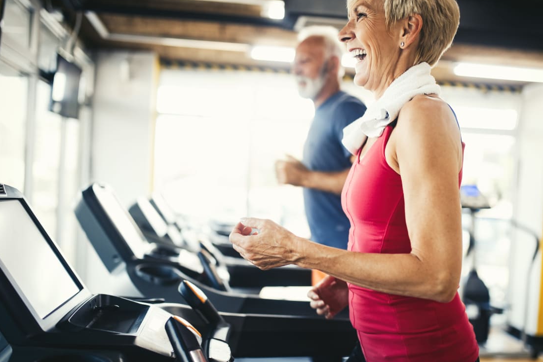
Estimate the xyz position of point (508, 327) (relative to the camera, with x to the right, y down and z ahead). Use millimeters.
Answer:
(2933, 1810, 5464)

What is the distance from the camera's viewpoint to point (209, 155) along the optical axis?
19.8ft

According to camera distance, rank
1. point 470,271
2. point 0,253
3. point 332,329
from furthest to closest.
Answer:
point 470,271
point 332,329
point 0,253

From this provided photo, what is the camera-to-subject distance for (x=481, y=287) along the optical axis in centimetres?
425

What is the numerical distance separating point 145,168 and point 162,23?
72.2 inches

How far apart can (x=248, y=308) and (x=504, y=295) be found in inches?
205

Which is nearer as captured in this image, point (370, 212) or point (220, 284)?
point (370, 212)

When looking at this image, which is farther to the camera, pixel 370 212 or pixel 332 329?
pixel 332 329

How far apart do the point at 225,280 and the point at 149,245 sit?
1.67ft

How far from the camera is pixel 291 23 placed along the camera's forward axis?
3276mm

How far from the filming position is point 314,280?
6.62ft

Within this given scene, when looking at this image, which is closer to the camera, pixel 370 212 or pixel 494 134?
pixel 370 212

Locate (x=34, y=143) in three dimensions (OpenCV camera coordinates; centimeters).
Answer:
(-184, -29, 343)

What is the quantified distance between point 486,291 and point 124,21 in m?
4.41

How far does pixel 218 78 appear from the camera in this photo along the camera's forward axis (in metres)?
5.88

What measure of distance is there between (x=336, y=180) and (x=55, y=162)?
327 cm

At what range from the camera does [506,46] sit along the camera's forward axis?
351cm

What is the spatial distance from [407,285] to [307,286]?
2.27 metres

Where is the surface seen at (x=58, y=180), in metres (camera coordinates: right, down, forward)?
(-2.06, 0.00, 4.26)

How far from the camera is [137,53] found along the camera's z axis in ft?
17.8

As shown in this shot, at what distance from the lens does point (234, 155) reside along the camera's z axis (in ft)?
19.8

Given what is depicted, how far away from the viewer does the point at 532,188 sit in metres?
5.28

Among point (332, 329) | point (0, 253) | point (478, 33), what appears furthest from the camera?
point (478, 33)
